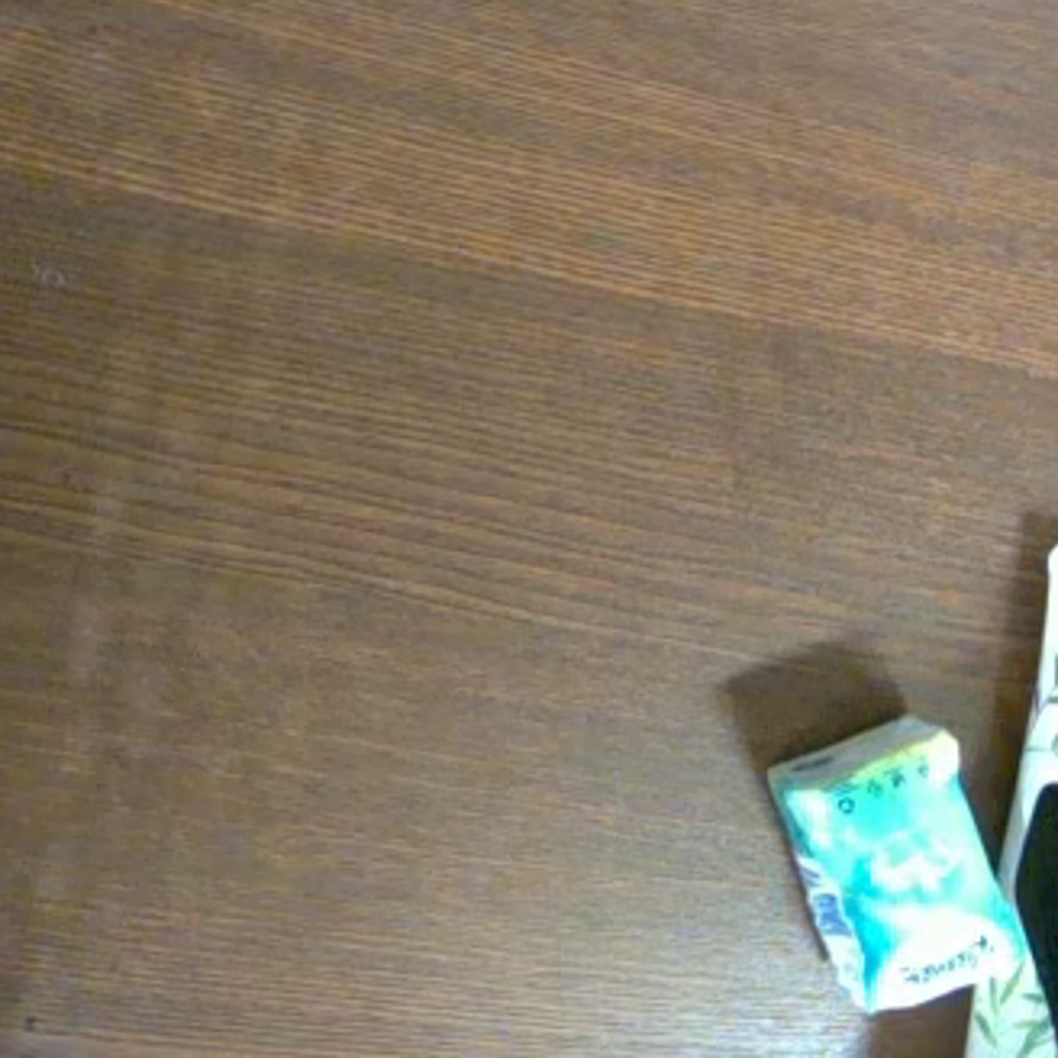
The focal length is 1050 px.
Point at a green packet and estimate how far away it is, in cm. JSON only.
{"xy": [914, 917], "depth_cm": 29.7}
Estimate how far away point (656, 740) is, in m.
0.326
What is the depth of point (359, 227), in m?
0.316
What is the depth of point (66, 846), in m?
0.310
